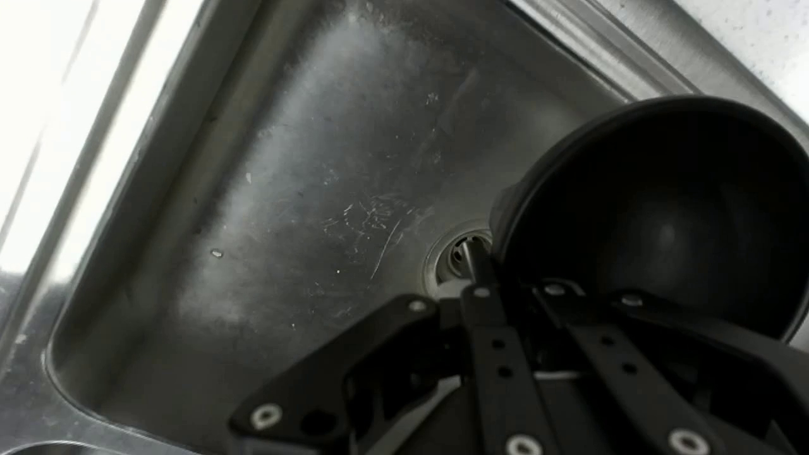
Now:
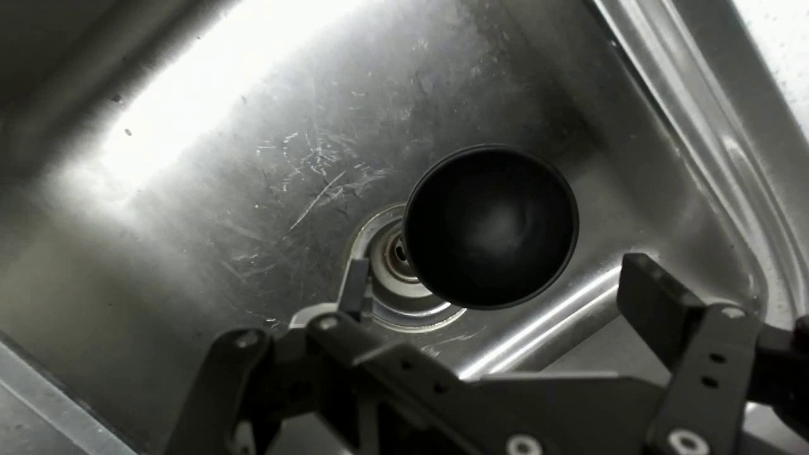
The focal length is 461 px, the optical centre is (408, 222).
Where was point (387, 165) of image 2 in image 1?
[433, 203]
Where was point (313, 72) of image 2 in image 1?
[350, 153]
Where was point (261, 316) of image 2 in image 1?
hidden
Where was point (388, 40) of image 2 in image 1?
[403, 104]
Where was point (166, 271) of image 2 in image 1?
[285, 345]
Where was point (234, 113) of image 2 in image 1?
[296, 208]
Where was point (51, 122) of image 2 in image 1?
[158, 270]
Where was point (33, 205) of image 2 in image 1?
[170, 337]
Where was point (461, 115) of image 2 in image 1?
[482, 142]
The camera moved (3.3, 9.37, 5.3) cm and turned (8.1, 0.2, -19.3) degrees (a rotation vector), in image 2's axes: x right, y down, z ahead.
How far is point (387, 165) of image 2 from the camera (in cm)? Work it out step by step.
Match in image 1: (433, 203)
Lens distortion: small
With the camera's turn undone = (433, 203) rotated by (-8.1, -0.2, 19.3) degrees = (426, 276)
Parallax in y = 276 - 165 = 111 px
Pixels from centre = 276 - 222 = 54 px
Depth = (focal length * move down - pixels from centre * move ahead) / parallax = (461 * 9.37 - 54 * 5.3) / 111 = (4319.57 - 286.2) / 111 = 4033.37 / 111 = 36.3 cm
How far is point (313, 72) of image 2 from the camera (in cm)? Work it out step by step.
Match in image 1: (350, 153)
Lens distortion: small
With the camera's turn undone = (350, 153) rotated by (-8.1, -0.2, 19.3) degrees = (364, 202)
Parallax in y = 202 - 72 = 130 px
Pixels from centre = 202 - 222 = -20 px
Depth = (focal length * move down - pixels from centre * move ahead) / parallax = (461 * 9.37 - (-20) * 5.3) / 130 = (4319.57 - (-106)) / 130 = 4425.57 / 130 = 34.0 cm
